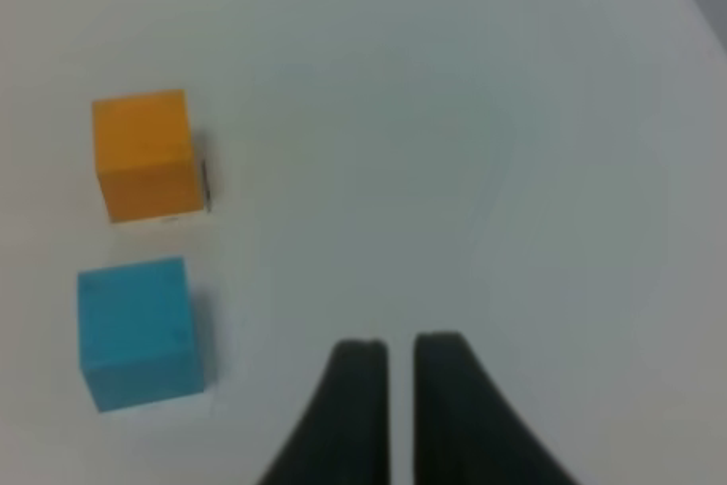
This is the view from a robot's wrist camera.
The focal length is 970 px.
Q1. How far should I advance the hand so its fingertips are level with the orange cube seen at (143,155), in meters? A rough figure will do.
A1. 0.28 meters

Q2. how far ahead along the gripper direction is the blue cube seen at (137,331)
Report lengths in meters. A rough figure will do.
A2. 0.21 meters

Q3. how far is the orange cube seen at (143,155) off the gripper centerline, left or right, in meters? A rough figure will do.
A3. Left 0.09 meters

